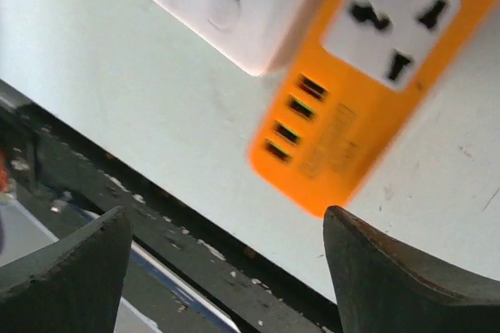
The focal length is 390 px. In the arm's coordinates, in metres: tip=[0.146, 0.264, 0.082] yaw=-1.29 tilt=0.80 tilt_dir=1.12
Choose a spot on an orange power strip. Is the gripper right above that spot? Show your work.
Orange power strip: at (409, 2)
Where the gripper would land: (274, 183)
Offset right in the picture ≈ 0.044 m
Offset up in the picture ≈ 0.075 m
Picture right, in the arm's axes = (cos(yaw), sin(yaw)) = (cos(-1.29), sin(-1.29)) = (0.277, -0.961)
Picture up, in the arm's axes = (-sin(yaw), cos(yaw)) = (0.961, 0.277)
Move = offset right × picture right + offset up × picture up = 0.044 × (0.277, -0.961) + 0.075 × (0.961, 0.277) = (0.084, -0.022) m
Target = tip + move = (0.146, 0.264) + (0.084, -0.022) = (0.230, 0.242) m
Length of the move = √(0.084² + (-0.022)²) = 0.087 m
Lined up (within 0.02 m)? 0.087 ≥ 0.02, so no
